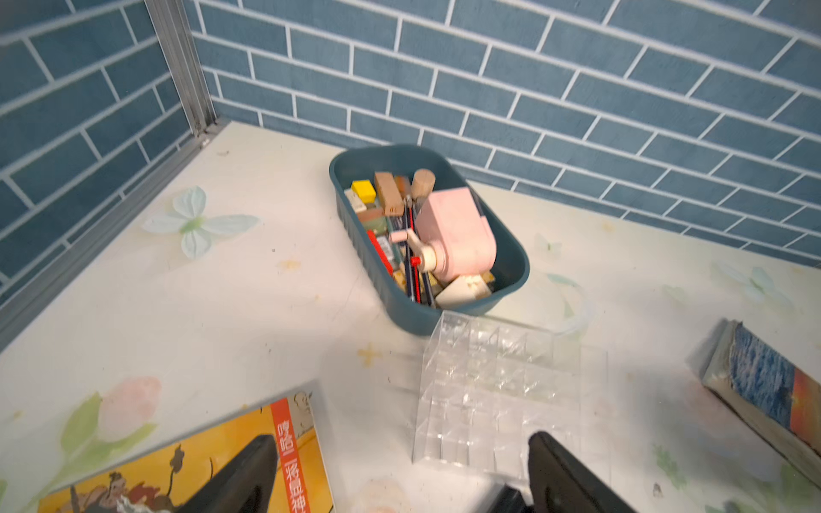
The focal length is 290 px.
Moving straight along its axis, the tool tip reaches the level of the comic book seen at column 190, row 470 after 0.056 meters.
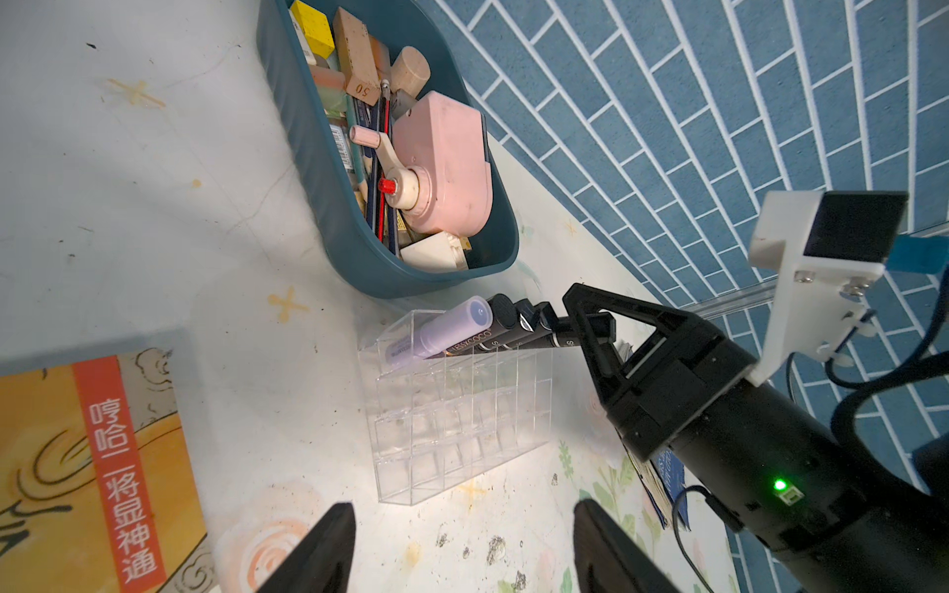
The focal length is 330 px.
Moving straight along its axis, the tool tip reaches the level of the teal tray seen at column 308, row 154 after 0.168 meters.
